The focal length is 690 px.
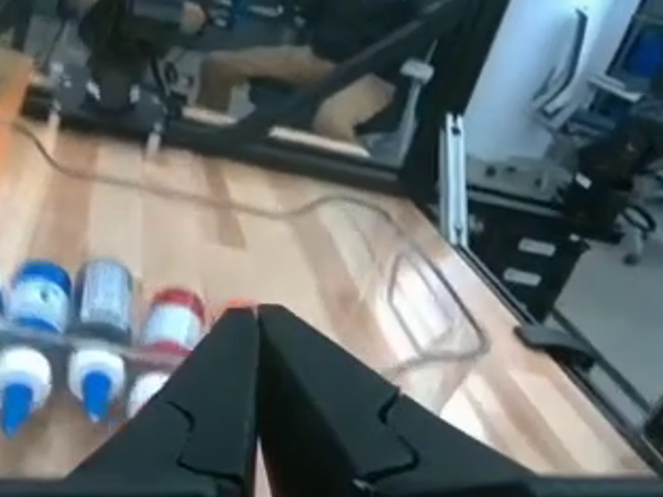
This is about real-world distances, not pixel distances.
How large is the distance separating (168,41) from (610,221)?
0.595m

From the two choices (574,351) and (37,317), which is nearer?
(37,317)

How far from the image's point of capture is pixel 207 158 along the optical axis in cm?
76.1

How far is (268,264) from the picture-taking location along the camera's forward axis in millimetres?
566

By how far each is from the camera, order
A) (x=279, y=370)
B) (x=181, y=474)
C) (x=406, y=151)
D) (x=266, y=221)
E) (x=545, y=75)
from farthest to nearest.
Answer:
(x=545, y=75) → (x=406, y=151) → (x=266, y=221) → (x=279, y=370) → (x=181, y=474)

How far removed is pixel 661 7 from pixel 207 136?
5.005m

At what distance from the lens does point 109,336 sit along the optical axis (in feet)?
1.113

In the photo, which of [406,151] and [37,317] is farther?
[406,151]

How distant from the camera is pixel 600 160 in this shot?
91.0 cm

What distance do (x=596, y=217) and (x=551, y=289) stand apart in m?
0.105

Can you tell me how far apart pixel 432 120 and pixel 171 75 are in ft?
1.000

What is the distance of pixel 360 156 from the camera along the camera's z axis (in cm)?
87.7

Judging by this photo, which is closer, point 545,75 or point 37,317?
point 37,317

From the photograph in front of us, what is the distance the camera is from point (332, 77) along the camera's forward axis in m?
0.759

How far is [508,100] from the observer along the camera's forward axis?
5.135 metres

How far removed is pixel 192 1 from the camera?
69.3 centimetres

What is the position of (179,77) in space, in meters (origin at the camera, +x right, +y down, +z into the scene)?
(-0.168, -0.190, 0.740)

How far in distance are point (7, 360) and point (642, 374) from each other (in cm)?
292.3

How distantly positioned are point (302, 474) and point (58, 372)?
27.3 cm

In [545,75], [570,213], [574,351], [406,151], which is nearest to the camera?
[574,351]

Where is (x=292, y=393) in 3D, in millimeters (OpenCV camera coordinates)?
(-5, 17, 81)

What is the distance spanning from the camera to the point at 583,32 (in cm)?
495.4

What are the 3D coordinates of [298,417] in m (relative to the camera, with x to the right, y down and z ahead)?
(-0.004, 0.019, 0.080)
